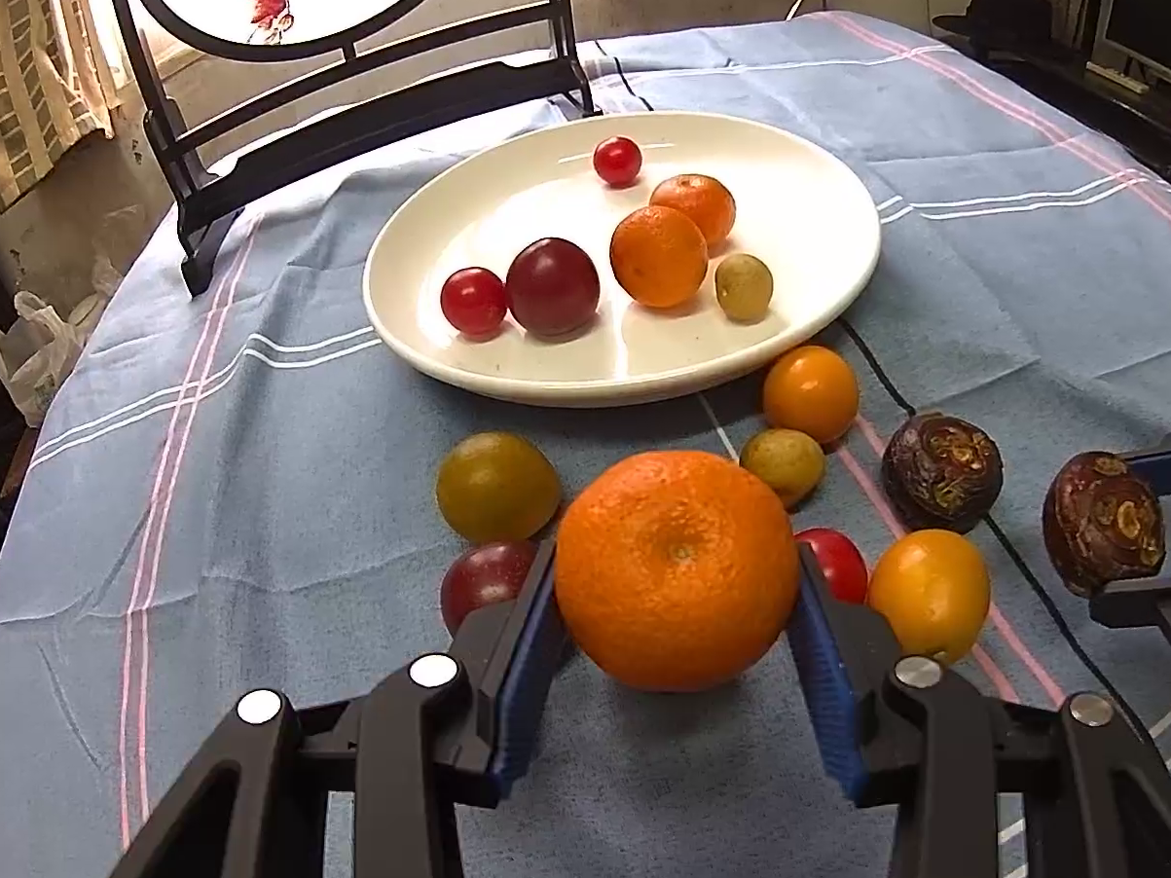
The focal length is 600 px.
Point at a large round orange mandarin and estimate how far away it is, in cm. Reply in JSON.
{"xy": [674, 563], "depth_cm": 9.3}
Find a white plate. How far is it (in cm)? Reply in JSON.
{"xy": [804, 211], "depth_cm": 30.6}
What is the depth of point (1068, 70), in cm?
84.3
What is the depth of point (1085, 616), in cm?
15.8
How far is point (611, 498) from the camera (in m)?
0.10
